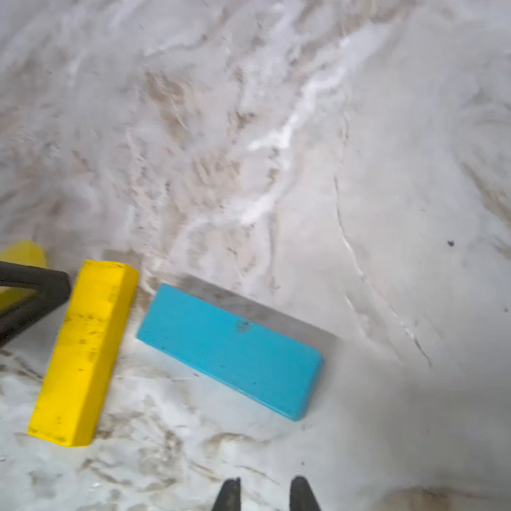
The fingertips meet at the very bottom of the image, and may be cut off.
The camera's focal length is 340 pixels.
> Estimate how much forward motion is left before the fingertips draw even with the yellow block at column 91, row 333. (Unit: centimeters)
8.9 centimeters
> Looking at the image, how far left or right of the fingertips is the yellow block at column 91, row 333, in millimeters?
92 millimeters to the left
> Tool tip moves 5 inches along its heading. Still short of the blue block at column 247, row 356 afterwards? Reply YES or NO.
NO
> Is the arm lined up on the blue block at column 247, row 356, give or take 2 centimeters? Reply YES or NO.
YES
